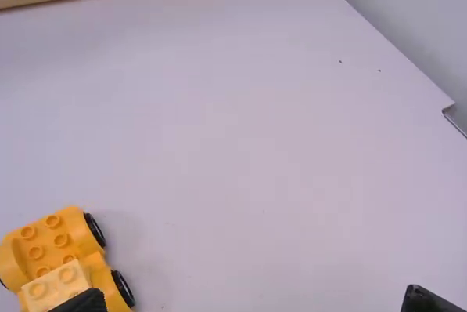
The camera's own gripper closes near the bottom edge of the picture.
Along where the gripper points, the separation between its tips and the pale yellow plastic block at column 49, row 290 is 0.059m.
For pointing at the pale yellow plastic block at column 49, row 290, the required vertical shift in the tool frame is down.
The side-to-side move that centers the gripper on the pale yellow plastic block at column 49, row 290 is 0.115m left.
